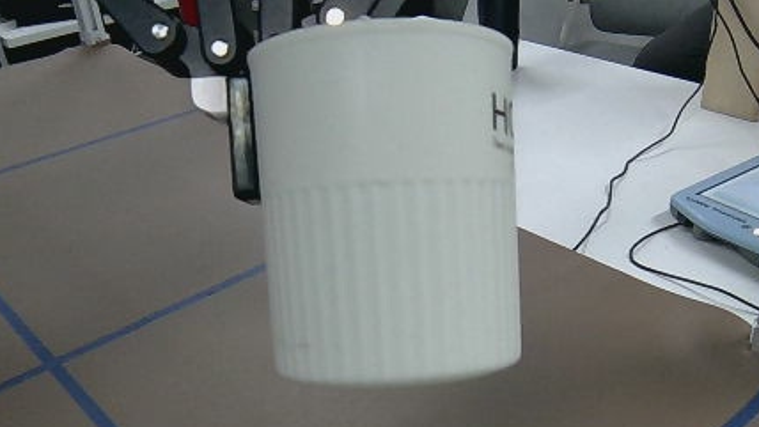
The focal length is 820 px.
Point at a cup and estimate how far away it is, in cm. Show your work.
Position in the image: (383, 114)
Opposite edges: (379, 19), (390, 382)
Apparent size = √((390 - 379)² + (382 - 19)²) = 363 px
Real size ≈ 10.5 cm
Depth = focal length · real size / apparent size = 820 · 10.5 / 363 = 23.7 cm
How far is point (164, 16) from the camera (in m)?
0.281
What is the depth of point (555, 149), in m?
1.157
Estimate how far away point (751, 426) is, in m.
0.532
